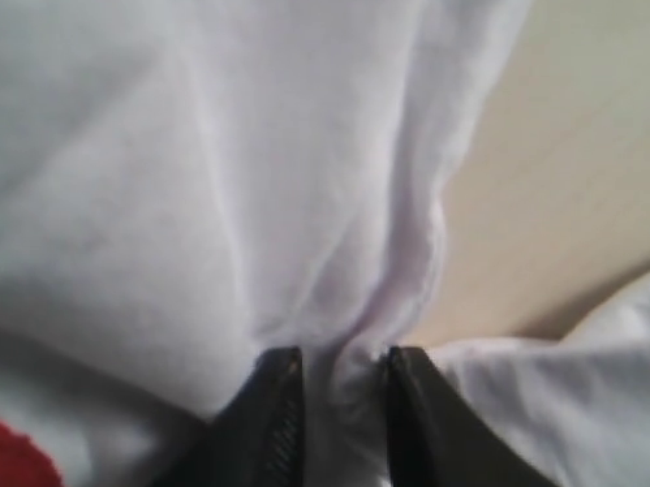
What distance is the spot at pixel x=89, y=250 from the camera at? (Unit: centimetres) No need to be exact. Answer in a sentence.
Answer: The distance from the camera to the spot at pixel x=89, y=250 is 8 centimeters.
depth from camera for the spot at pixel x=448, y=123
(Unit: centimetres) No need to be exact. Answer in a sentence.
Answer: The spot at pixel x=448, y=123 has a depth from the camera of 11 centimeters.
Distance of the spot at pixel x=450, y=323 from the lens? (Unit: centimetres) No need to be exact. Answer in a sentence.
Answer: The spot at pixel x=450, y=323 appears at a camera distance of 14 centimeters.
